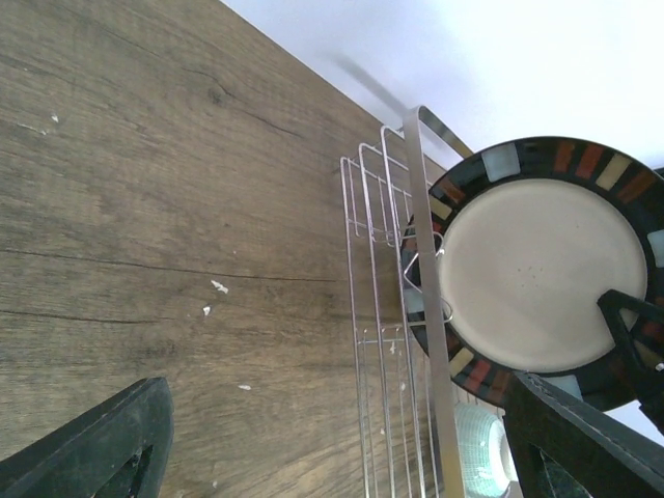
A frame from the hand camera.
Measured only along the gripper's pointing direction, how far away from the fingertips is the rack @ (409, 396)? 0.275 metres.
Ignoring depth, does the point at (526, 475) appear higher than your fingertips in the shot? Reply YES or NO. NO.
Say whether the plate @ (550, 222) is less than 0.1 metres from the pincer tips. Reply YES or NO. NO.
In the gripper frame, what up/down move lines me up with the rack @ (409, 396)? Down by 0.268 metres.
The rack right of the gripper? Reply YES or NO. YES.
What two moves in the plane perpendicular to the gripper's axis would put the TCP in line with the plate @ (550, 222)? Right by 0.179 metres and down by 0.048 metres.
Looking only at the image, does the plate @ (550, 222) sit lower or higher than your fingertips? Higher.
